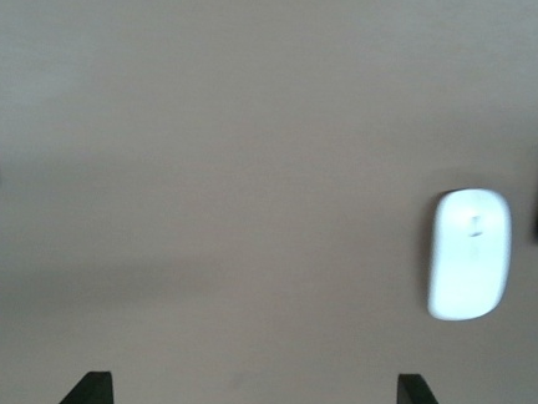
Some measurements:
<question>So how long's the mouse at 471,256? I need it in mm.</question>
<answer>111</answer>
<question>What's the range from the camera to the mouse at 471,256? I need it in mm.</question>
<answer>383</answer>
<question>How wide should I open the fingers to get around the mouse at 471,256? I need it in mm.</question>
<answer>62</answer>
